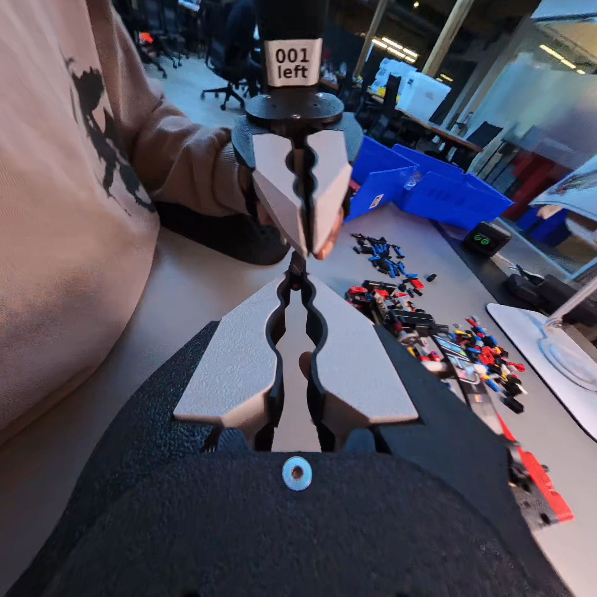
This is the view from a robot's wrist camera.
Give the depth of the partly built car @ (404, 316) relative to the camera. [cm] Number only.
24.9
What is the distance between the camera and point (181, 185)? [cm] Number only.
28.4
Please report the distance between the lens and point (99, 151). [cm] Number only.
19.6
